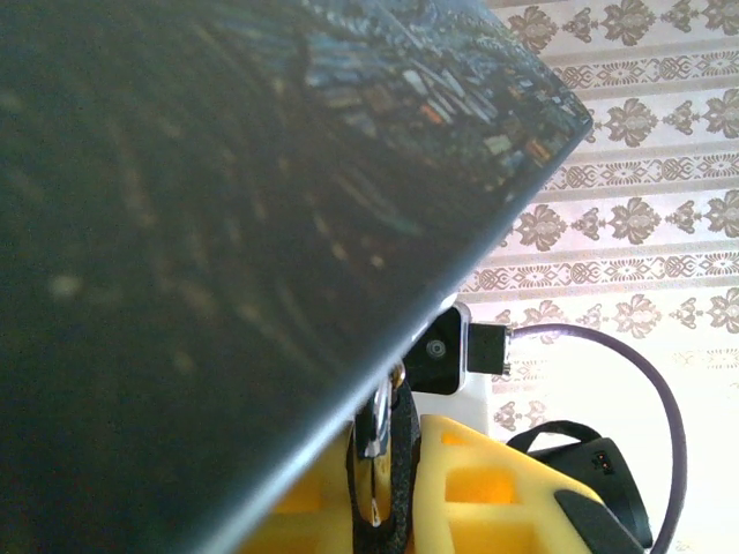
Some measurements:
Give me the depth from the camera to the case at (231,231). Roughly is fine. 5 cm
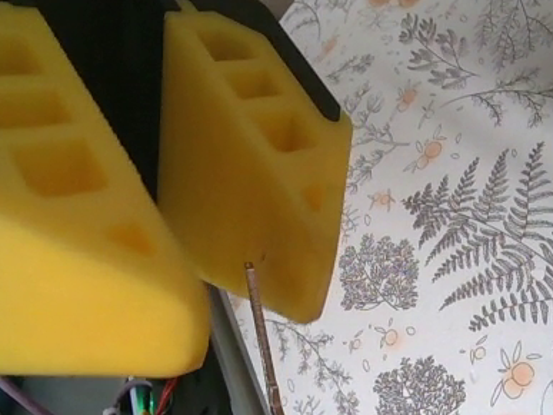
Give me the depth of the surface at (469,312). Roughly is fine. 28 cm
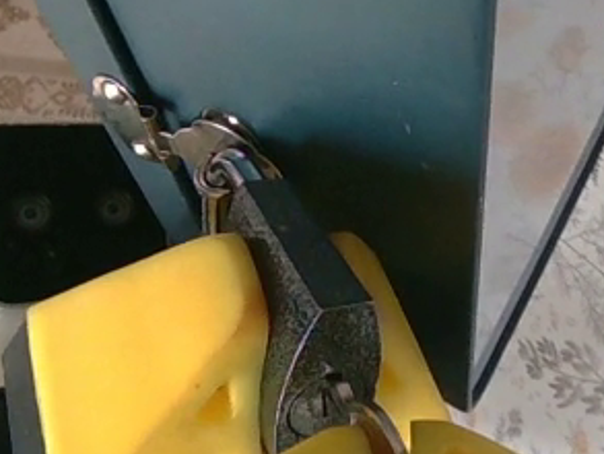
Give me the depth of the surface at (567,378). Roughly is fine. 43 cm
